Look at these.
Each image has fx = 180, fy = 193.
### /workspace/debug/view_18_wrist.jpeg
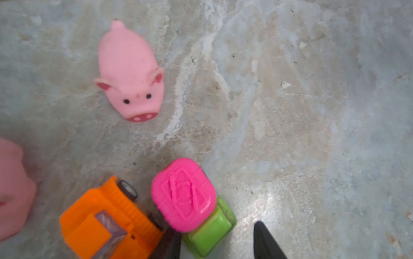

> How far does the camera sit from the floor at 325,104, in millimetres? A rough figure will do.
That's 146mm.
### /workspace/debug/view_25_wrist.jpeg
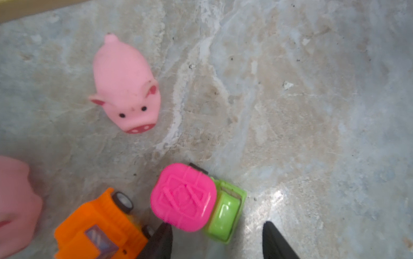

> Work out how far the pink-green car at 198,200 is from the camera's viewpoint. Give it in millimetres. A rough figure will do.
About 80mm.
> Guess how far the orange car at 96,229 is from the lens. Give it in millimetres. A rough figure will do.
Close to 81mm.
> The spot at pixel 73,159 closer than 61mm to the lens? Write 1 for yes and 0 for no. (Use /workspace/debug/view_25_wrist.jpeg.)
0
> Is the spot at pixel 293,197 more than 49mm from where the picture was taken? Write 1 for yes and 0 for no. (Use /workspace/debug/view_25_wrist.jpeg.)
1
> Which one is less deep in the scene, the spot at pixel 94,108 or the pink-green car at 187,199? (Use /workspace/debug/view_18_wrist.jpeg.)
Closer: the pink-green car at 187,199
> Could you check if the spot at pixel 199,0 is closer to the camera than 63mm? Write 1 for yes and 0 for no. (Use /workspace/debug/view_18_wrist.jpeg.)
0
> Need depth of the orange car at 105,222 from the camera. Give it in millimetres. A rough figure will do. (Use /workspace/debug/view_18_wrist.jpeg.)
Approximately 76mm.
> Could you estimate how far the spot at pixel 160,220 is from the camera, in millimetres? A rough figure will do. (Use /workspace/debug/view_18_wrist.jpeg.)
Maybe 108mm.
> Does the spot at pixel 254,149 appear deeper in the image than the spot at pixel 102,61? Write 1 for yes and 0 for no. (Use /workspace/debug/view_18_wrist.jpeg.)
1
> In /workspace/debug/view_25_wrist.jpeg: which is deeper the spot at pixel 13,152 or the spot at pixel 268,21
Probably the spot at pixel 268,21.
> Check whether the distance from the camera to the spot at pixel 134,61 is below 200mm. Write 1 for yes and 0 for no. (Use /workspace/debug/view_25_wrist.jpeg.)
1
